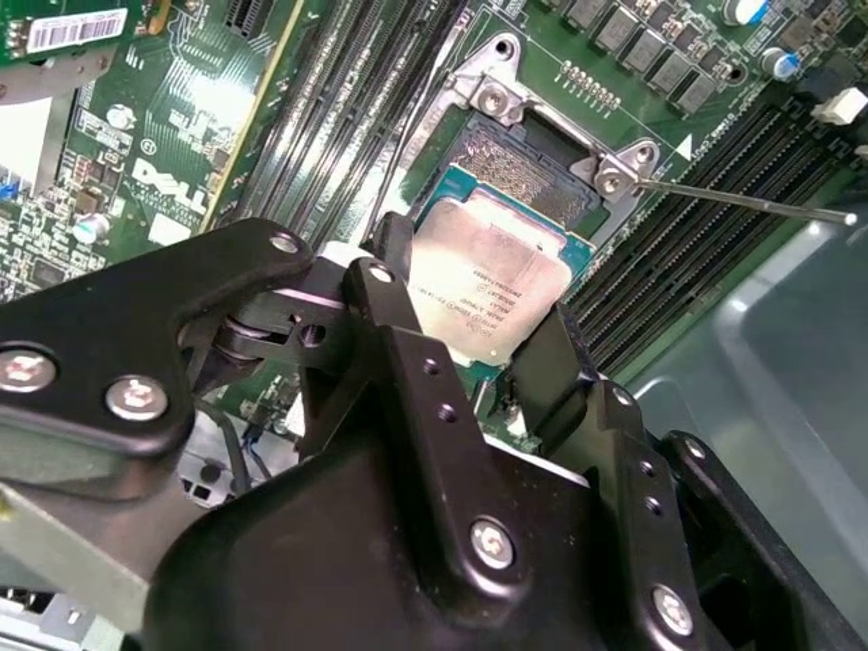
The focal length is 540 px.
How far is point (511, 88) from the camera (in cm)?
16.2
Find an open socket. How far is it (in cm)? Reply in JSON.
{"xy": [522, 160], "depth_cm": 17.4}
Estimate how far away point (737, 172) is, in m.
0.171
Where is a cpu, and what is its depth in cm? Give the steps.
Position in the image: (490, 275)
Endpoints: (414, 234), (544, 314)
Apparent size = √((544 - 414)² + (314 - 234)²) = 153 px
Real size ≈ 4.4 cm
Depth = focal length × real size / apparent size = 540 × 4.4 / 153 = 15.5 cm
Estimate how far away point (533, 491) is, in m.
0.087
